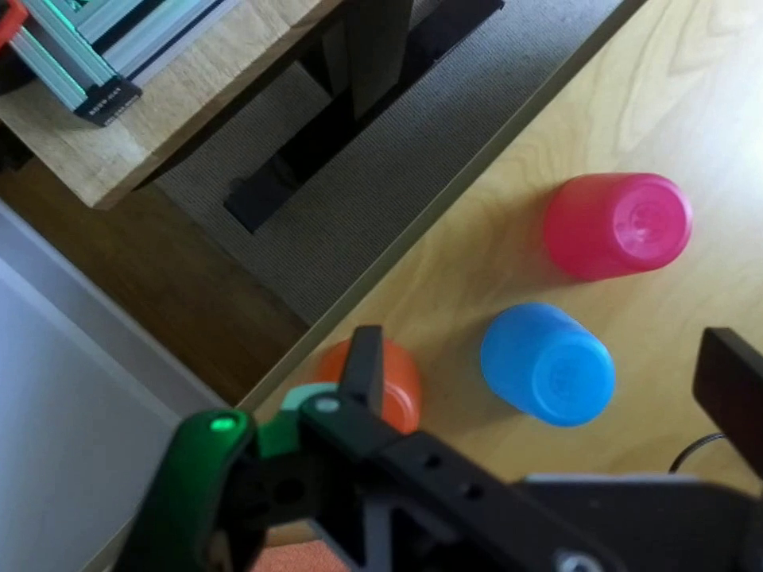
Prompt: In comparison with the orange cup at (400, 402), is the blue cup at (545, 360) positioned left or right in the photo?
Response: Right.

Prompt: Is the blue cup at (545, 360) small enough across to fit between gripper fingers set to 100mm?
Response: Yes.

